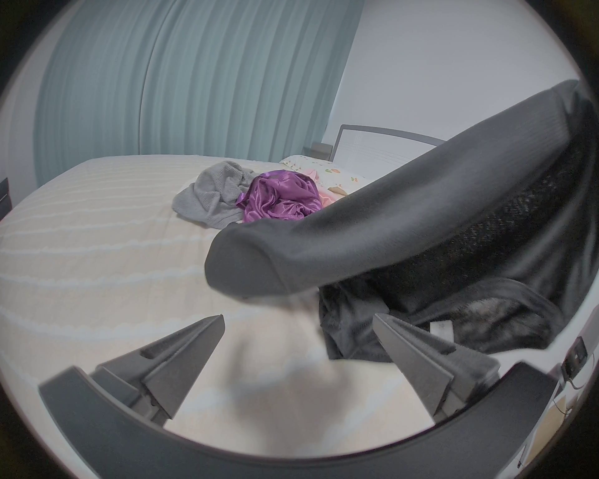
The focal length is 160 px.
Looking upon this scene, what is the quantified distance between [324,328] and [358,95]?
160.5 centimetres

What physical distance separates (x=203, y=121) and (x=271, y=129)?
1.955 ft

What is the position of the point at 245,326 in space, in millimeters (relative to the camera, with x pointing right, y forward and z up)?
(-57, 156, -94)

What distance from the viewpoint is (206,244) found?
24.4cm

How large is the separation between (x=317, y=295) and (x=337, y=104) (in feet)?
5.761

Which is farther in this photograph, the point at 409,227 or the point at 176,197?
the point at 176,197

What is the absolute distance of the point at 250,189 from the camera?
302 millimetres

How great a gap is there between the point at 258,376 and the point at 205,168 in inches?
31.39

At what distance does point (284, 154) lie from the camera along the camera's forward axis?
4.963 ft

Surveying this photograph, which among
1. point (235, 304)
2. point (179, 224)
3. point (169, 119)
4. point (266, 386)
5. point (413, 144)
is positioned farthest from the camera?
point (169, 119)

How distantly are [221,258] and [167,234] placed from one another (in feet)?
0.507

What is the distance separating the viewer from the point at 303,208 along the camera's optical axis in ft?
0.984

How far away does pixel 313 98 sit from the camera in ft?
4.071

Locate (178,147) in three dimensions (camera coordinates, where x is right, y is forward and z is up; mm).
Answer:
(-1009, 1056, 767)

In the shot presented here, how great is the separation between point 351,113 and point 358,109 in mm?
78

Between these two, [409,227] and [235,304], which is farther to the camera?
[235,304]

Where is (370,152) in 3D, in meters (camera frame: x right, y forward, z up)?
(0.487, 0.962, 0.590)

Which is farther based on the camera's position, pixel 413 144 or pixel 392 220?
pixel 413 144

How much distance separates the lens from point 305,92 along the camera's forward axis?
3.866ft

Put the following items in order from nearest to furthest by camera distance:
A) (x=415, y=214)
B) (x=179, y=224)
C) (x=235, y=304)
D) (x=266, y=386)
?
(x=415, y=214)
(x=266, y=386)
(x=235, y=304)
(x=179, y=224)

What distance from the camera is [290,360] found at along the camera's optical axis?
0.137 m

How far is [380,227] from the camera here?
99mm

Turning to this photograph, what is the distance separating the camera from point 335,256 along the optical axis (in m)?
0.116
